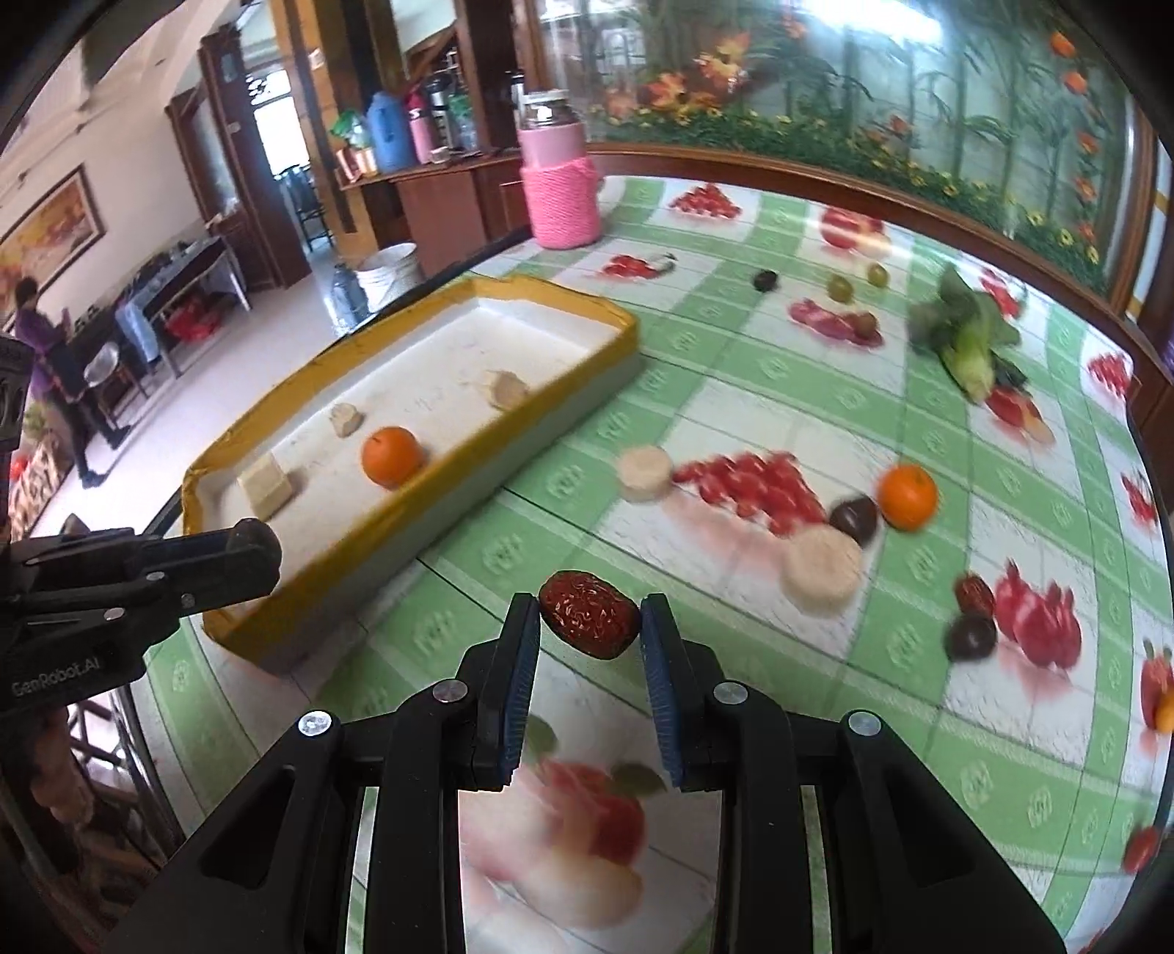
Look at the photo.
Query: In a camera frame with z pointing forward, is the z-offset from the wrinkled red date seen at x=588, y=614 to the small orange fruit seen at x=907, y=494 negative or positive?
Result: positive
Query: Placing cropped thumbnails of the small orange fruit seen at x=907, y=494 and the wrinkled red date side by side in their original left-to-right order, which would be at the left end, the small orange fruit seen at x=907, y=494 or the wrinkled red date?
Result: the wrinkled red date
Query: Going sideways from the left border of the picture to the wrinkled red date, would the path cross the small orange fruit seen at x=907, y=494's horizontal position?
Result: no
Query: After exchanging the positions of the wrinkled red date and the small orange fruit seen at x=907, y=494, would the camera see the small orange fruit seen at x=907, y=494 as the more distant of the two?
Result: no
